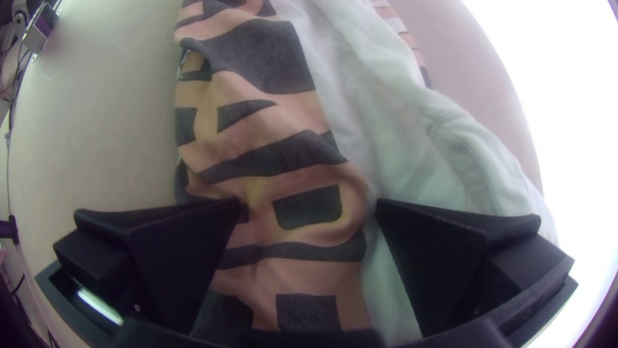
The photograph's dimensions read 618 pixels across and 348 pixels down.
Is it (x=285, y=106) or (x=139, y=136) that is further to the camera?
(x=139, y=136)

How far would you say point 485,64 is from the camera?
0.542ft

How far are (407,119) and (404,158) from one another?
19 mm

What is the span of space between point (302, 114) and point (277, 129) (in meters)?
0.015

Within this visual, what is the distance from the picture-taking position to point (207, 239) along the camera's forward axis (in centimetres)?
7.2

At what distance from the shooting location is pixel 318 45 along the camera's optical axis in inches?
4.20

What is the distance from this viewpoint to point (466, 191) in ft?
0.297

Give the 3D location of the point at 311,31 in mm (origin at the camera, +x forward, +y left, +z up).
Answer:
(108, -1, 62)

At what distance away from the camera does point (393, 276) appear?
3.43 inches

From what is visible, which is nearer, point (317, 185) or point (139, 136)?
point (317, 185)

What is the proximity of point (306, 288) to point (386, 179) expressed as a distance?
0.061 meters

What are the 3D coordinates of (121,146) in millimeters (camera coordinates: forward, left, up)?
(114, 132, 1)

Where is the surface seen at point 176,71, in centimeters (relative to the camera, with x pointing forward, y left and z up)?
(12.9, 9.4, 5.4)

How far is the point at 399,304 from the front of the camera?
85mm

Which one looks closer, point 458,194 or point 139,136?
point 458,194

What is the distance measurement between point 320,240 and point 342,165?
0.106 ft

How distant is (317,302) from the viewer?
0.250 ft

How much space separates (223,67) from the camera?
0.284 ft

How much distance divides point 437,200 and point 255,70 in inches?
4.13

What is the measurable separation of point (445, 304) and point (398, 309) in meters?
0.050

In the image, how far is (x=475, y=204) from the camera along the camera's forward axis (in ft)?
0.290
